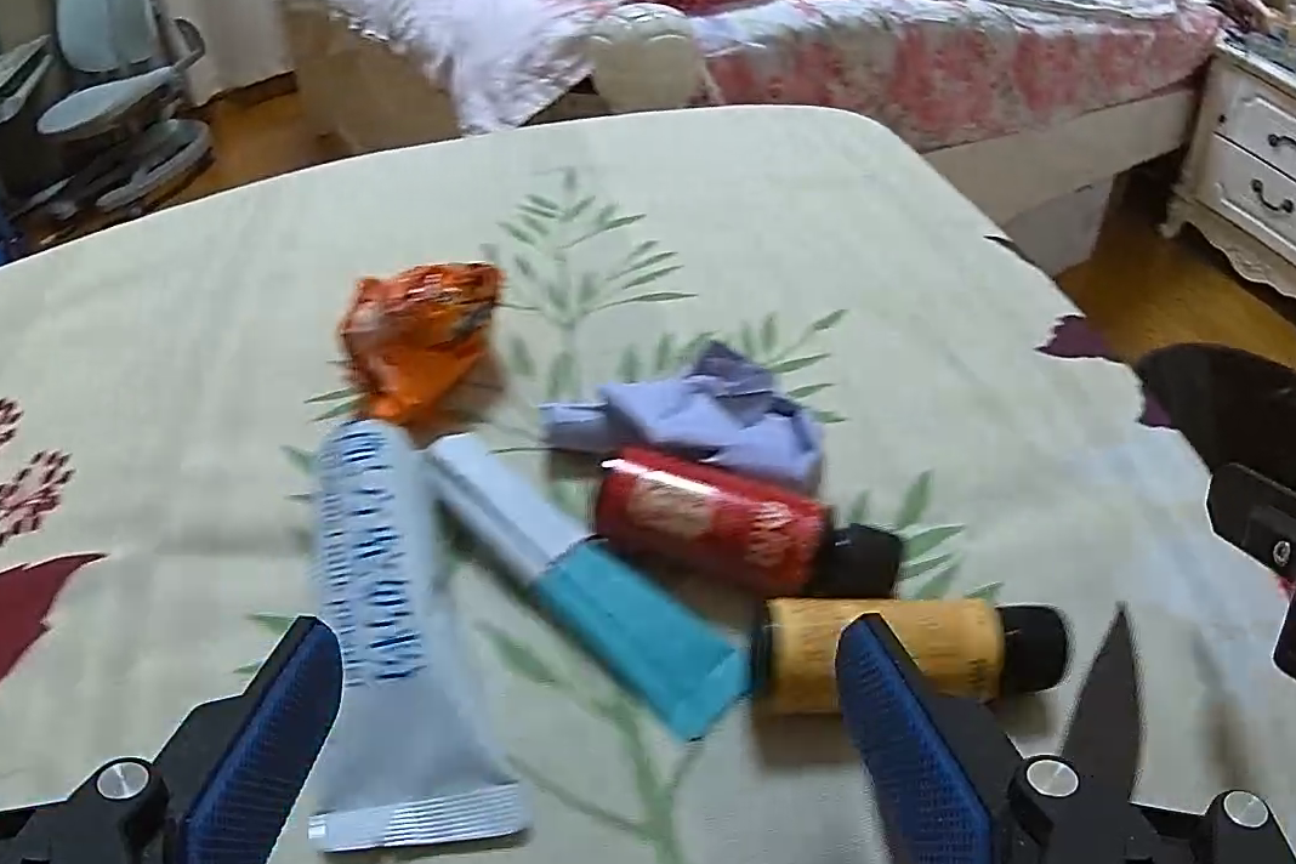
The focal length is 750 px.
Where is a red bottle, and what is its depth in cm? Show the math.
Position in the image: (767, 539)
Edges: (601, 485), (895, 583)
Size in pixels = √((895 - 601)² + (583 - 485)²) = 310 px
True size ≈ 6.8 cm
Distance from the camera = focal length × true size / size in pixels = 750 × 6.8 / 310 = 16.5 cm
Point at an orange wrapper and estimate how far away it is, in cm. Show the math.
Position in the image: (409, 330)
Edges: (412, 268), (442, 398)
Size in pixels = √((442 - 412)² + (398 - 268)²) = 133 px
True size ≈ 3.7 cm
Distance from the camera = focal length × true size / size in pixels = 750 × 3.7 / 133 = 20.9 cm
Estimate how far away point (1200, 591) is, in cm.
15.6
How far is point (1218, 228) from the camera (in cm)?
129.5
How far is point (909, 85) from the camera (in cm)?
74.0
